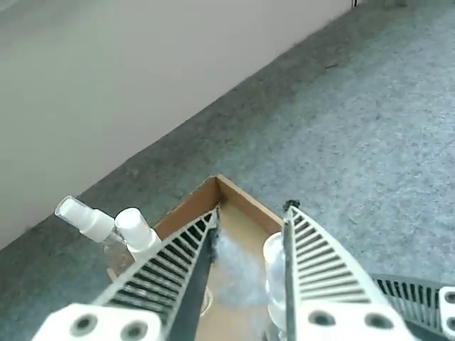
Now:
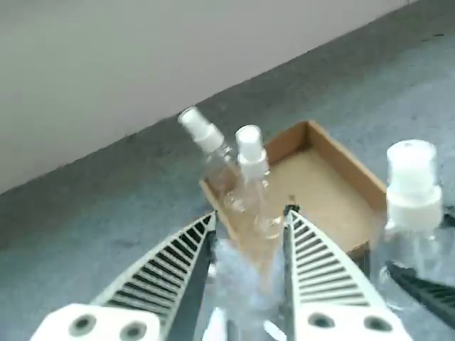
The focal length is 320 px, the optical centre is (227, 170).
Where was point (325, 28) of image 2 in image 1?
[225, 75]
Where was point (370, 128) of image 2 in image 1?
[282, 169]
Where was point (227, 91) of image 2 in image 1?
[138, 154]
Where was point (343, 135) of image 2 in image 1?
[258, 181]
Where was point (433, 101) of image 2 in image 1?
[335, 132]
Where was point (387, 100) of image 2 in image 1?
[293, 138]
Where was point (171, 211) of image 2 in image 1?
hidden
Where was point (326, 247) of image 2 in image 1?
on the gripper
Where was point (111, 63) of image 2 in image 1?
out of view
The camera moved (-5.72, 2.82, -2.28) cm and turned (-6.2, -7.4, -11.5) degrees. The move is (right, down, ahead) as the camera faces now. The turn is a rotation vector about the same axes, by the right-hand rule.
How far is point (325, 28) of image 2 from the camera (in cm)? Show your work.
In image 1: (225, 75)
Lens distortion: small
With the camera's turn undone = (225, 75) rotated by (6.2, 7.4, 11.5) degrees = (291, 41)
Disparity in x = 291 - 325 = -34 px
Pixels from centre = 291 - 227 = 64 px
Depth = (focal length * move right - pixels from centre * move ahead) / disparity = (320 * (-5.72) - 64 * (-2.28)) / (-34) = (-1830.4 - (-145.92)) / (-34) = -1684.48 / (-34) = 49.5 cm
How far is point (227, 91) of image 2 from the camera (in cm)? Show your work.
In image 1: (138, 154)
Lens distortion: small
With the camera's turn undone = (138, 154) rotated by (6.2, 7.4, 11.5) degrees = (188, 107)
Disparity in x = 188 - 227 = -39 px
Pixels from centre = 188 - 227 = -39 px
Depth = (focal length * move right - pixels from centre * move ahead) / disparity = (320 * (-5.72) - (-39) * (-2.28)) / (-39) = (-1830.4 - 88.92) / (-39) = -1919.32 / (-39) = 49.2 cm
